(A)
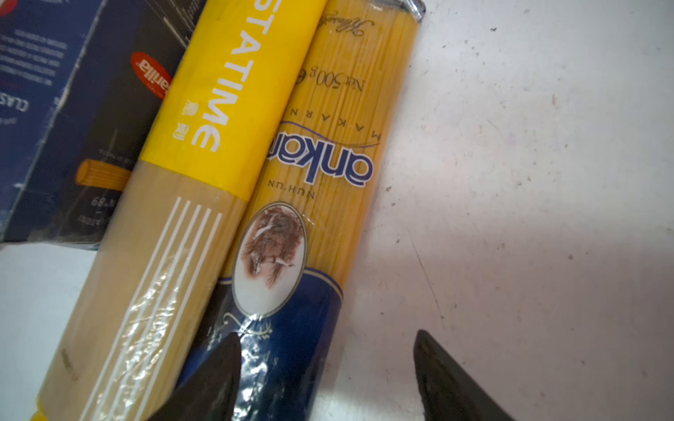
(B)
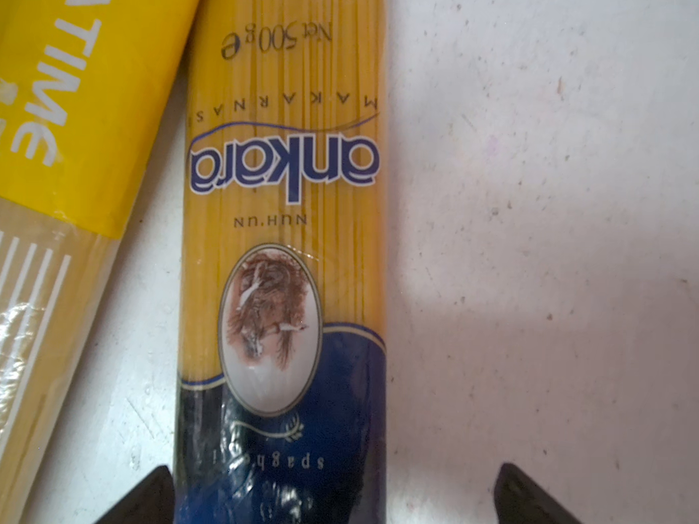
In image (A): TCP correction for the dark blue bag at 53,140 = 12 cm left, 7 cm up
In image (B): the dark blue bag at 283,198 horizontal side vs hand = left
